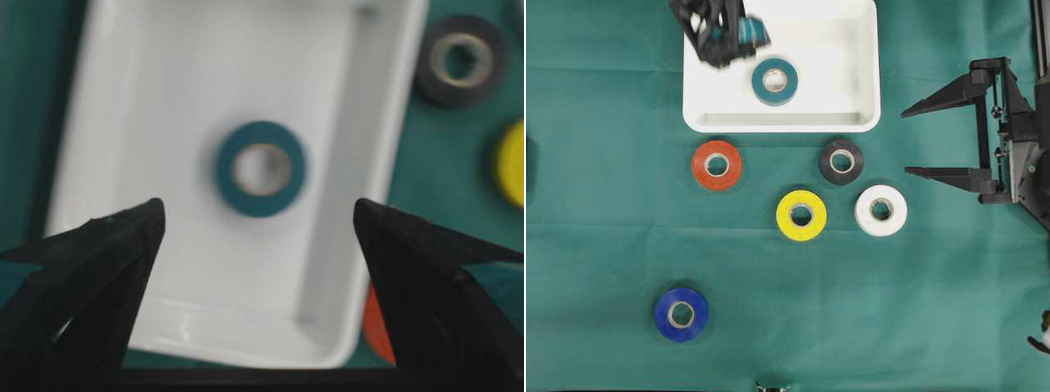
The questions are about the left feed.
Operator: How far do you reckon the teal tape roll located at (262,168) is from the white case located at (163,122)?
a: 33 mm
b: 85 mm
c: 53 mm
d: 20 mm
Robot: b
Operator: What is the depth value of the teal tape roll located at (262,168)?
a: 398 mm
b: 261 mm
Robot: a
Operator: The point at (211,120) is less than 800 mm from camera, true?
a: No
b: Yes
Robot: b
